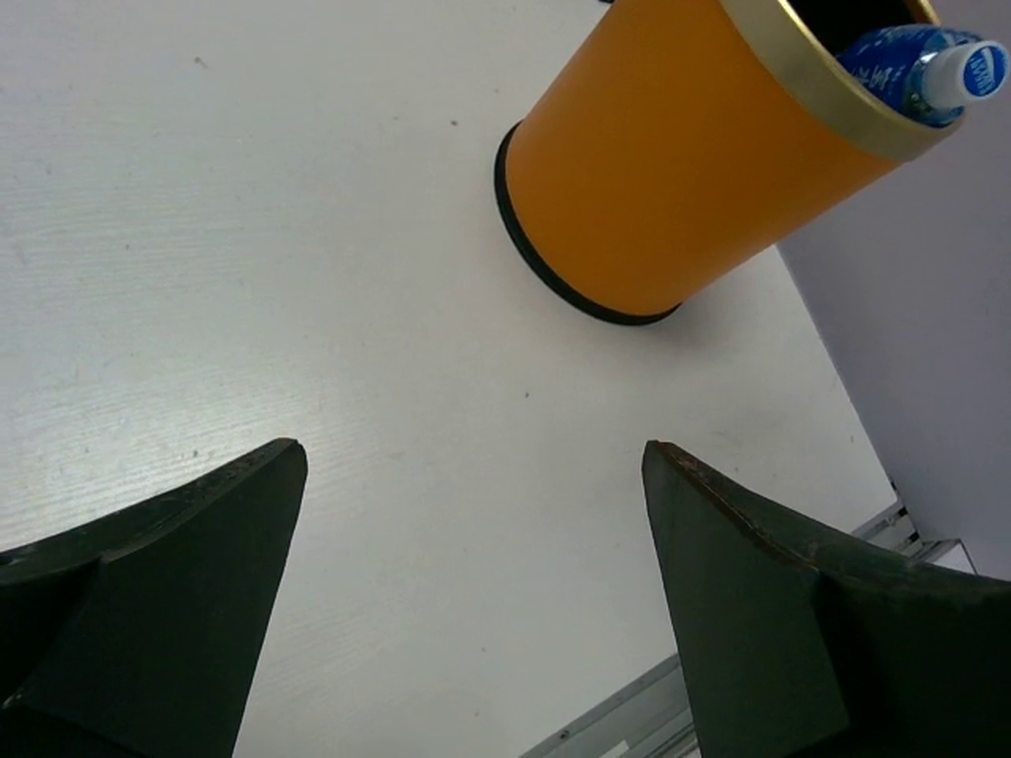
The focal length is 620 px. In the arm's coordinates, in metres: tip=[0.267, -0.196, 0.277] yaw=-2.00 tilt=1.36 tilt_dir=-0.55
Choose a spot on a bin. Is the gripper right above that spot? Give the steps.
Bin: pixel (703, 125)
Going straight down, the gripper lands at: (263, 583)
Gap right in the image ≈ 0.183 m
Gap up in the image ≈ 0.264 m
Image right, in the arm's axes = (cos(yaw), sin(yaw)) = (cos(-2.00), sin(-2.00)) = (-0.416, -0.909)
Image up, in the arm's axes = (-sin(yaw), cos(yaw)) = (0.909, -0.416)
Move = gap right × image right + gap up × image up = 0.183 × (-0.416, -0.909) + 0.264 × (0.909, -0.416) = (0.164, -0.276) m
Target = tip + move = (0.267, -0.196) + (0.164, -0.276) = (0.431, -0.472) m
Distance to move = √(0.164² + (-0.276)²) = 0.321 m
Lined up (within 0.02 m)? 0.321 ≥ 0.02, so no
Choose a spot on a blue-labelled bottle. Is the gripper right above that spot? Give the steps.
Blue-labelled bottle: pixel (924, 70)
Going straight down, the gripper lands at: (263, 583)
Gap right in the image ≈ 0.271 m
Gap up in the image ≈ 0.271 m
Image right, in the arm's axes = (cos(yaw), sin(yaw)) = (cos(-2.00), sin(-2.00)) = (-0.416, -0.909)
Image up, in the arm's axes = (-sin(yaw), cos(yaw)) = (0.909, -0.416)
Move = gap right × image right + gap up × image up = 0.271 × (-0.416, -0.909) + 0.271 × (0.909, -0.416) = (0.134, -0.359) m
Target = tip + move = (0.267, -0.196) + (0.134, -0.359) = (0.401, -0.555) m
Distance to move = √(0.134² + (-0.359)²) = 0.383 m
Lined up (within 0.02 m)? 0.383 ≥ 0.02, so no
